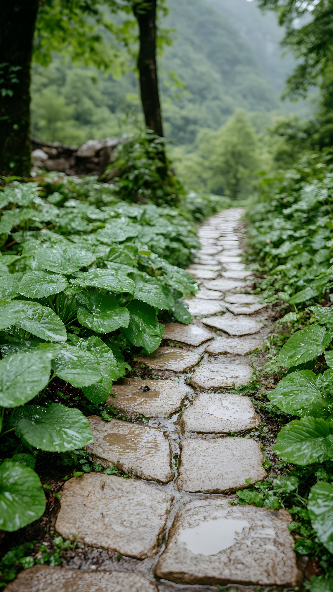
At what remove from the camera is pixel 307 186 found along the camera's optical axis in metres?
3.94

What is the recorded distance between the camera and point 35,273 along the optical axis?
5.37 ft

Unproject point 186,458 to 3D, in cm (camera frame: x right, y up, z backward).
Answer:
(8, -65, -129)

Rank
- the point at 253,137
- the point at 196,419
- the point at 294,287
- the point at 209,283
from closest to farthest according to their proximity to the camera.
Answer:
the point at 196,419 → the point at 294,287 → the point at 209,283 → the point at 253,137

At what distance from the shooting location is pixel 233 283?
11.5 feet

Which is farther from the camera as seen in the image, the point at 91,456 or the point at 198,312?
the point at 198,312

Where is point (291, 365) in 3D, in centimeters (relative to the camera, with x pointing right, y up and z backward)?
(58, -32, -148)

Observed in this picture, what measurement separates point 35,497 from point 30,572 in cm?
18

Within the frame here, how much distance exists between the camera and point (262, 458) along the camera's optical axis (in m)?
1.28

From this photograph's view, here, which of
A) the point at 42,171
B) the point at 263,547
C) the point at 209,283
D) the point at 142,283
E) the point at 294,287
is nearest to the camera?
the point at 263,547

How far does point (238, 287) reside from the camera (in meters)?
3.41

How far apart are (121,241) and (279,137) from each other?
452 inches

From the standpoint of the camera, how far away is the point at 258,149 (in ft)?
92.9

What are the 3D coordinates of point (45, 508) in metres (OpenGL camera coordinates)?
(-0.37, -0.65, -0.99)

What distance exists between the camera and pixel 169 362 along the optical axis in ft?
6.66

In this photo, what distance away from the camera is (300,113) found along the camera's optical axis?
49309mm

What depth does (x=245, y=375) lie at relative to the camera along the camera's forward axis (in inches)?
74.1

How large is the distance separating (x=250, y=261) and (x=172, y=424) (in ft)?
10.5

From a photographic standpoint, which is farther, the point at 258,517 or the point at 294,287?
the point at 294,287

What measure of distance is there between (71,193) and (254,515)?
4186 millimetres

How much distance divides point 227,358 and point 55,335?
1.19 metres

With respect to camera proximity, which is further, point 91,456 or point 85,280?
point 85,280

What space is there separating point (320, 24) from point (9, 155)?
7.70 m
